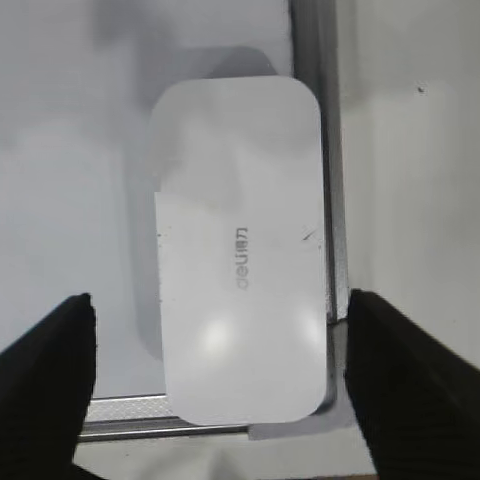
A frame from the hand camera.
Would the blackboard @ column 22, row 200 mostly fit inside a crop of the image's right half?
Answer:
no
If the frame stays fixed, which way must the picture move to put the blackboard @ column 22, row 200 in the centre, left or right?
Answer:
right
